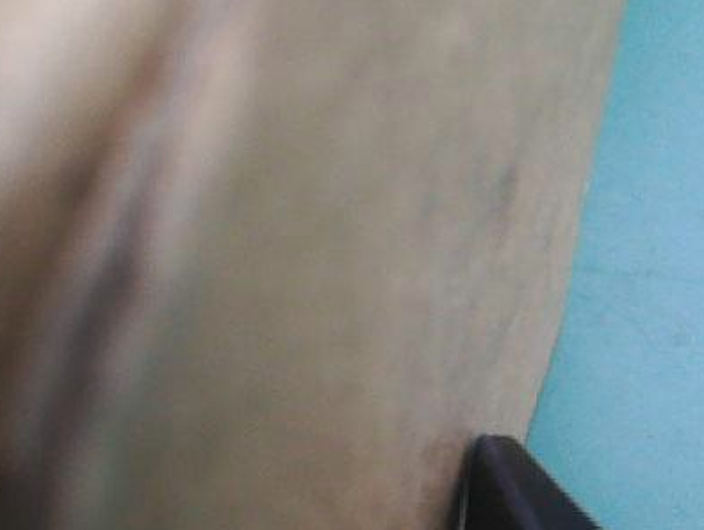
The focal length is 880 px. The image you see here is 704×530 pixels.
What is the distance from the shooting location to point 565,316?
0.20m

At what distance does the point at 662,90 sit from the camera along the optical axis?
8.56 inches

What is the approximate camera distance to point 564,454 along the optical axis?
19.5 centimetres

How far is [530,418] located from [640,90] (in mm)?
88

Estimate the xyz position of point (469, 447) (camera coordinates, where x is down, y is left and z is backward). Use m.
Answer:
(0.026, -0.017, -0.125)

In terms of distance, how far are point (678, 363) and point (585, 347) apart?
20 millimetres

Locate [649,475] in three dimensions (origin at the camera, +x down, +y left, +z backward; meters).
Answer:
(0.045, -0.064, -0.191)

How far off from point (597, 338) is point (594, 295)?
0.01 metres

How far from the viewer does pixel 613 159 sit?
8.44 inches

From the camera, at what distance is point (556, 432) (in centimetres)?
19.7

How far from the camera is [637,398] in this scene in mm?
197

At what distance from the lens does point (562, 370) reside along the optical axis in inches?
7.92

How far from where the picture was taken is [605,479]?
193mm

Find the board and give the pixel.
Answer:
(221, 327)
